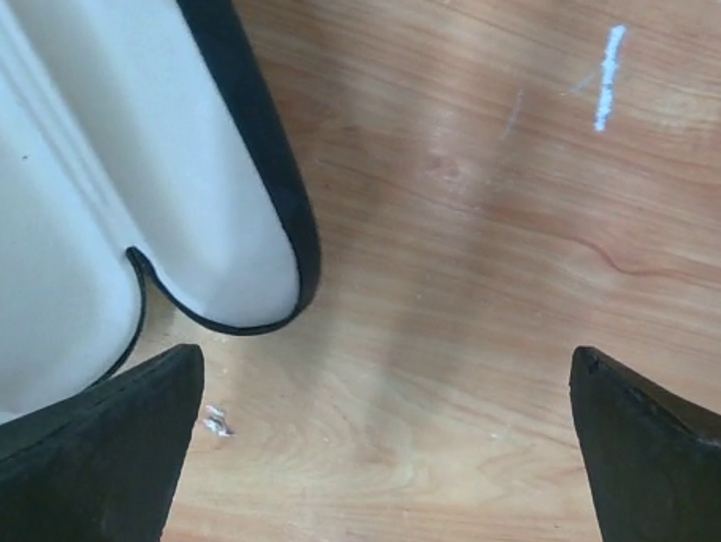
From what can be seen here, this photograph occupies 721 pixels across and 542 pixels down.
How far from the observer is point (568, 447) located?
0.188 m

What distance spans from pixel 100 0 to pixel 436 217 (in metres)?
0.092

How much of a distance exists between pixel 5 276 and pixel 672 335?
0.184 meters

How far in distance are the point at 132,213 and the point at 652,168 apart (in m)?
0.135

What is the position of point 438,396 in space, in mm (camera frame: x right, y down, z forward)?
(23, 38, 182)

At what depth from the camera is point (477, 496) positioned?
0.194 metres

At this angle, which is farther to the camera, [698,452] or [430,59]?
[430,59]

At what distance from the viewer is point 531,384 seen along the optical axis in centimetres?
18.1

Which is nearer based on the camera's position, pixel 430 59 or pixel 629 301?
pixel 430 59

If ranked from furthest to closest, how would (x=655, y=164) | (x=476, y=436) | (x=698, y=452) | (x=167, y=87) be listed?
(x=476, y=436) > (x=655, y=164) > (x=167, y=87) > (x=698, y=452)

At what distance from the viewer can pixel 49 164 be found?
15.4 centimetres

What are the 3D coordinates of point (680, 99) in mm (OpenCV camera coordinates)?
(84, -45, 155)

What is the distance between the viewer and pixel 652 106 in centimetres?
15.6

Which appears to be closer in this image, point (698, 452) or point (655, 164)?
point (698, 452)

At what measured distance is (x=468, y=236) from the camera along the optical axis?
16.7 centimetres

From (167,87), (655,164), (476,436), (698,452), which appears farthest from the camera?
(476,436)

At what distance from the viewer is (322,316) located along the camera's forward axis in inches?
6.83

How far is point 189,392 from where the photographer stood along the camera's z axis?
14.4 cm

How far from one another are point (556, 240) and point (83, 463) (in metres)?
0.125

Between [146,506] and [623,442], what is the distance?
0.091 metres

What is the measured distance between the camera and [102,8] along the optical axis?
13.9cm

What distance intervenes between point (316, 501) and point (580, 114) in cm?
13.8

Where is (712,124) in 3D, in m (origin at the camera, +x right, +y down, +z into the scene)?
(0.094, -0.039, 0.157)
